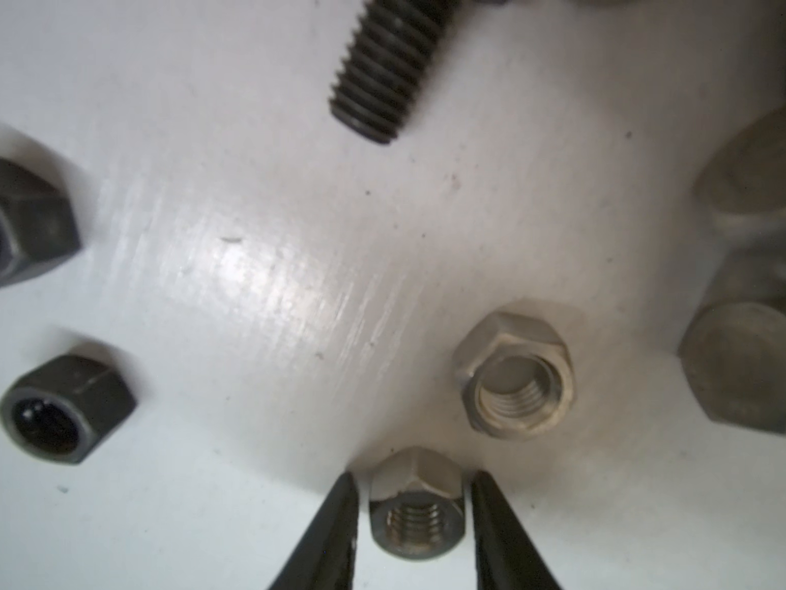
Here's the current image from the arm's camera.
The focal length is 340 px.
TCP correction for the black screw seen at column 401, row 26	0cm to the left, 10cm up.
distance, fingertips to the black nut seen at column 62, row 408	8cm.
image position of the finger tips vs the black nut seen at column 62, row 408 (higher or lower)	Lower.
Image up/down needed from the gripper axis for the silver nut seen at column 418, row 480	Up.
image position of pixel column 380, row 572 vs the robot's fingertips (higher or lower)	Lower.
